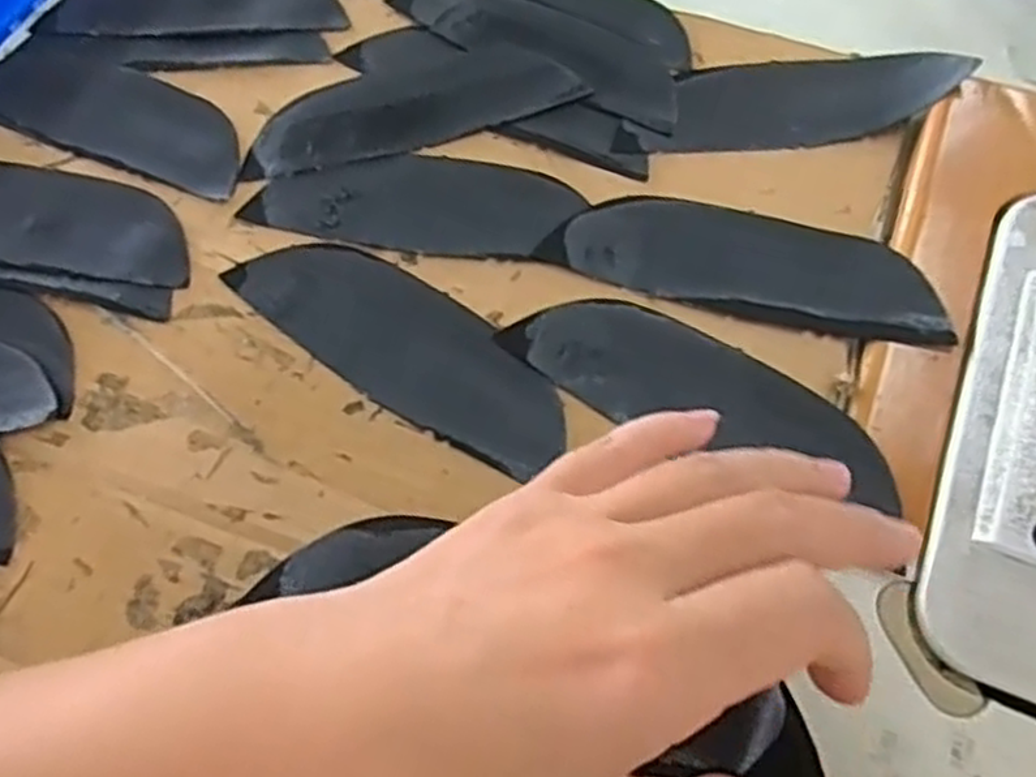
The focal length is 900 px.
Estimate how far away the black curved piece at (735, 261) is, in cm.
34.6
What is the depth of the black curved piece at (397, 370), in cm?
33.5
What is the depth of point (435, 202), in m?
0.368
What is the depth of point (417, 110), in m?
0.395
